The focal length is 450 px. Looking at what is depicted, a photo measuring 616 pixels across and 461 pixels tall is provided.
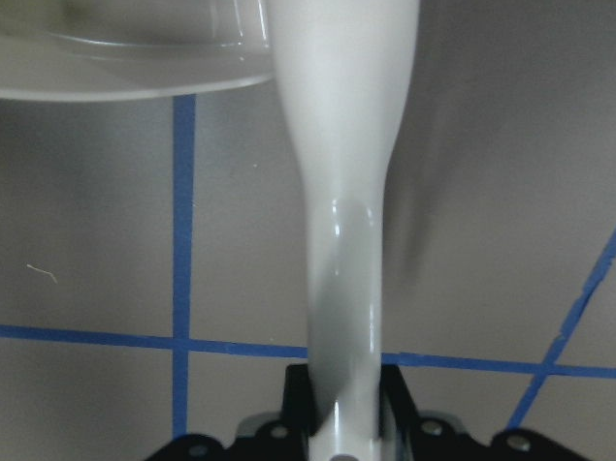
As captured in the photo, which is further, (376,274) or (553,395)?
(553,395)

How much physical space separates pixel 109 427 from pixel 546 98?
332 millimetres

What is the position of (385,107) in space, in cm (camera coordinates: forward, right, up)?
(12.1, 2.1, 3.4)

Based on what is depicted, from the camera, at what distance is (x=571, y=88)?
205 mm

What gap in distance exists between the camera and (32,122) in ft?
0.67

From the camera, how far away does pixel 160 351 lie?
0.28 metres

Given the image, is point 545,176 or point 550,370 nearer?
point 545,176

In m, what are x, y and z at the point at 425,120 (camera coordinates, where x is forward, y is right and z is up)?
(0.210, 0.055, 0.052)

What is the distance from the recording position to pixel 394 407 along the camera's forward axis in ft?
0.42

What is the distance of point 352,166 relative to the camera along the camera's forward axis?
0.12 metres

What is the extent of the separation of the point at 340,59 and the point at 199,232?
0.14 metres

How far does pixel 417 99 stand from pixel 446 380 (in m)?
0.19

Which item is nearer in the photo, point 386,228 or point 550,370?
point 386,228

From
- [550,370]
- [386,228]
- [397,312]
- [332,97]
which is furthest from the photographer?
[550,370]

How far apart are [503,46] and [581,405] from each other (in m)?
0.26

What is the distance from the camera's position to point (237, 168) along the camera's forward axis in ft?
0.72

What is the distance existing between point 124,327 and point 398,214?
172mm

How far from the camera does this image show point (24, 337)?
0.27m

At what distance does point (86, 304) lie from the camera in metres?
0.26

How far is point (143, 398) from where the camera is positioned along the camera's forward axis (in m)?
0.30

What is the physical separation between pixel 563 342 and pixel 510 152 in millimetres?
144

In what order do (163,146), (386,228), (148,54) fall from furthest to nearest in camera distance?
1. (386,228)
2. (163,146)
3. (148,54)

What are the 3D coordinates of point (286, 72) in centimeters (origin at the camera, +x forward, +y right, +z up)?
(12.2, -0.6, 4.3)
